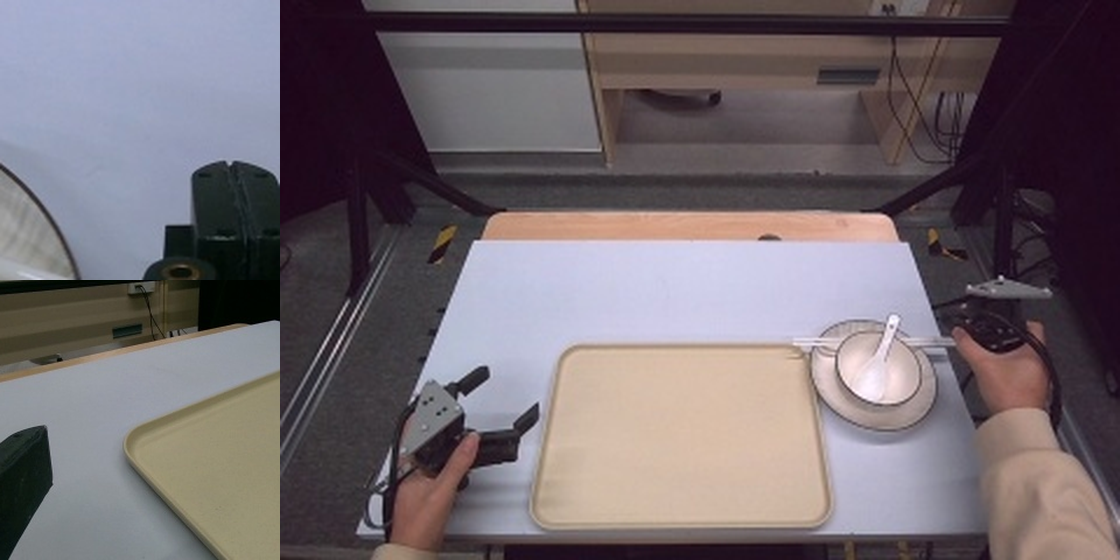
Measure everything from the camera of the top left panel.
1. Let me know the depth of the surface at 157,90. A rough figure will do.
219mm.
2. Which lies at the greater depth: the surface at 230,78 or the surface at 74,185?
The surface at 230,78.
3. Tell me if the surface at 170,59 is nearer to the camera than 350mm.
Yep.
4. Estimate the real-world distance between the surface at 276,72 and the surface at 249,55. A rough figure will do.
17mm.
